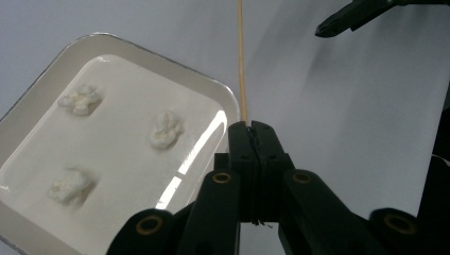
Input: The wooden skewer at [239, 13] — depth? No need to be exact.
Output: Around 8 inches.
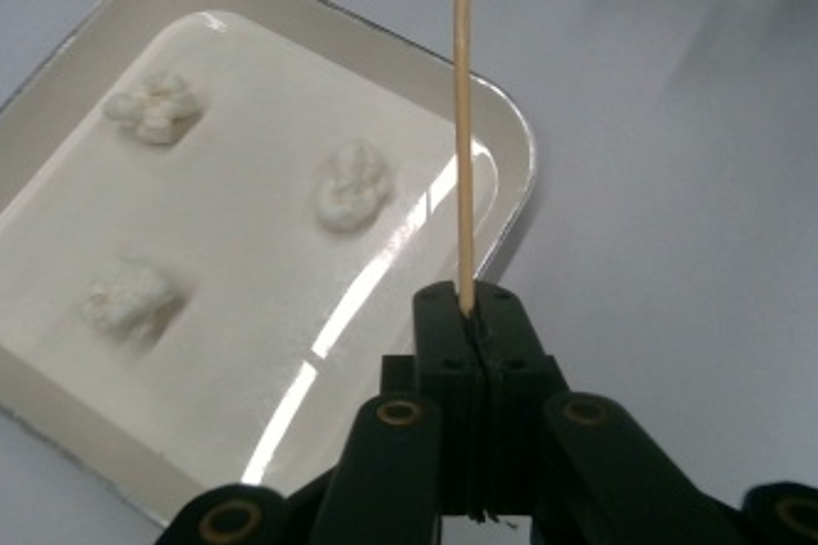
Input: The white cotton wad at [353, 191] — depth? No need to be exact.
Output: Around 6 inches.
